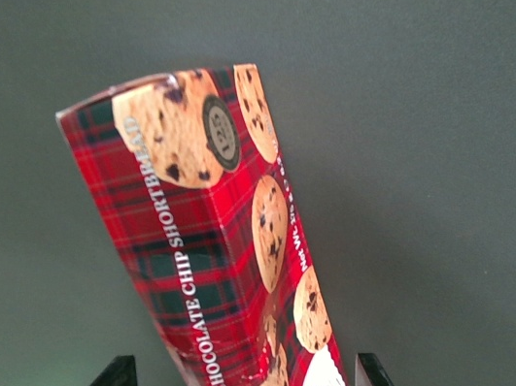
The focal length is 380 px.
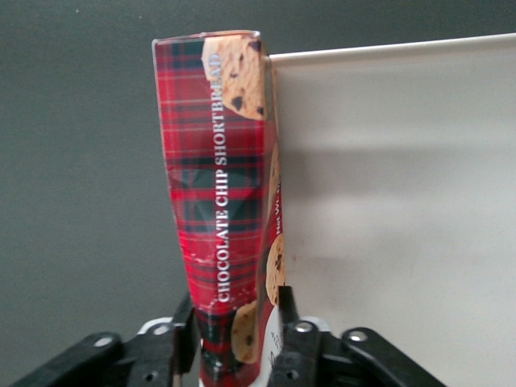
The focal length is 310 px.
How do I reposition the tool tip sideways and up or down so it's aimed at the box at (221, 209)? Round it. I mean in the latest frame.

left: 0cm / up: 5cm

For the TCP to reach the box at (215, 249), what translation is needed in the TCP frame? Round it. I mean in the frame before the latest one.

left: 0cm / up: 6cm / back: 4cm

